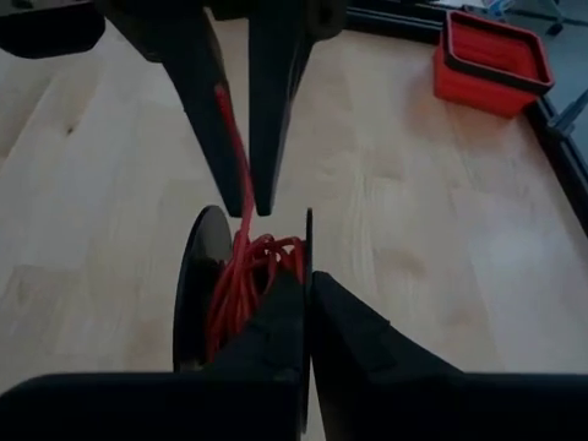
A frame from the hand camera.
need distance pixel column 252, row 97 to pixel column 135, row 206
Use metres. 0.218 m
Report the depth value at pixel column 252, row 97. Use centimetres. 11.3 cm
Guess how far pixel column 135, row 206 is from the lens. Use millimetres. 299 mm
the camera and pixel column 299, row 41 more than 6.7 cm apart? Yes
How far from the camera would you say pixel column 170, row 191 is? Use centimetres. 31.3 cm
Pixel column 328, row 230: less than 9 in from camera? No
